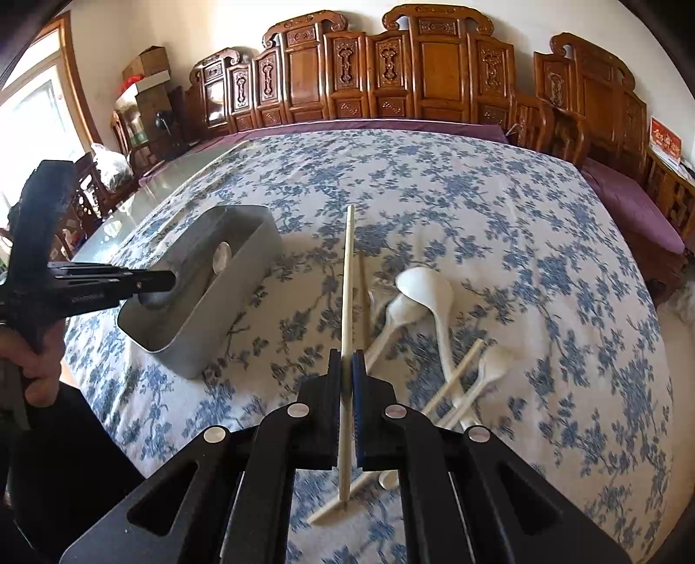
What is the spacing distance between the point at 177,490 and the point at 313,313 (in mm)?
210

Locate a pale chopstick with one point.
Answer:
(346, 277)

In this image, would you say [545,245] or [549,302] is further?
[545,245]

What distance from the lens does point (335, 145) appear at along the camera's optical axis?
1.809 ft

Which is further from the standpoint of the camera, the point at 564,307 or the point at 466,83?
the point at 466,83

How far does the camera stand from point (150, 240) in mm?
411

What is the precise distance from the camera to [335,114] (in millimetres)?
1164

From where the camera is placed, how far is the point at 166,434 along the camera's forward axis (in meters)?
0.183

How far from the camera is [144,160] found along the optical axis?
126.2 cm

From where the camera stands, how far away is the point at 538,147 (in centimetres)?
52.2

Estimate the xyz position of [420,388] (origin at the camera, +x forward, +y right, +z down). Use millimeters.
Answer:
(192, 58, 74)

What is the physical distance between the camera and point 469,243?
287 mm

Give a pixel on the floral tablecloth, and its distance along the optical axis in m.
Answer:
(521,216), 0.311 m

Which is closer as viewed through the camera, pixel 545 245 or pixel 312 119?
pixel 545 245

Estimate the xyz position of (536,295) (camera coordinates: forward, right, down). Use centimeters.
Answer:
(22.6, 19.6, 0.3)

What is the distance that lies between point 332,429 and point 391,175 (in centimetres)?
42.4

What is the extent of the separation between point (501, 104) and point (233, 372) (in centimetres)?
135.7

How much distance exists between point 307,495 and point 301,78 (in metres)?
1.612

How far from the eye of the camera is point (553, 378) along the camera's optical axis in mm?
171
